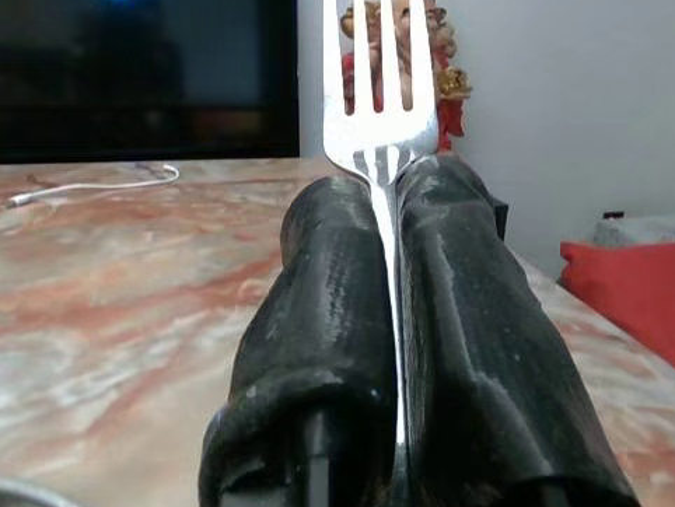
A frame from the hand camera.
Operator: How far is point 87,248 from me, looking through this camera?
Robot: Depth: 51.9 centimetres.
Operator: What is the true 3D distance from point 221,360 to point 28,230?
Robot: Looks like 32.5 centimetres.
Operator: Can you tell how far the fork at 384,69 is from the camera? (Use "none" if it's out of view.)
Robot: Its depth is about 12.2 centimetres.
